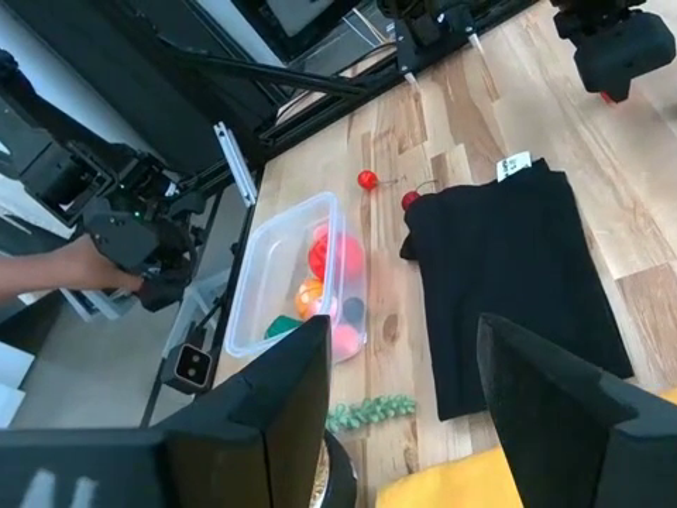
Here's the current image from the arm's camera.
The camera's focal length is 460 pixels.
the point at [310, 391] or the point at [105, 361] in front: the point at [310, 391]
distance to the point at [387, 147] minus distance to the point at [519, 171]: 0.198 m
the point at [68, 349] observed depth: 3.112 m
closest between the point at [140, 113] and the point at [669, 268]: the point at [669, 268]
